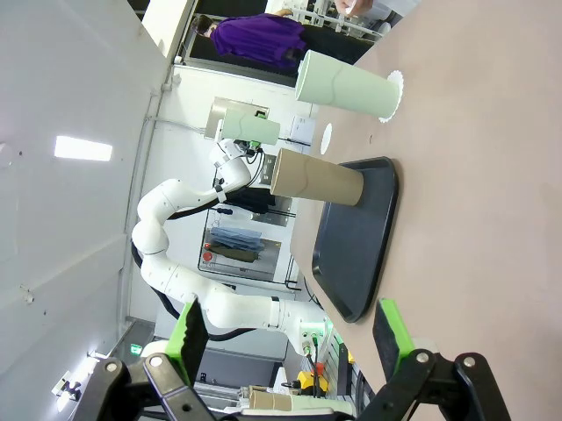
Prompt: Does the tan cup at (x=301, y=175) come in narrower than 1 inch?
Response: nope

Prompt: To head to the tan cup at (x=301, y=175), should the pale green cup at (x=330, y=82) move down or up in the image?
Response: down

